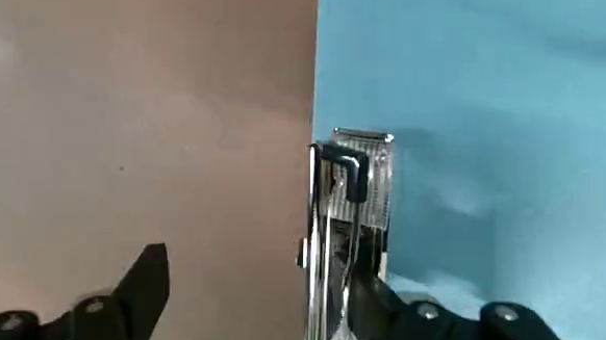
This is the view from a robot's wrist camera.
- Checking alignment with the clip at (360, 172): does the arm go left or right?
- That's right.
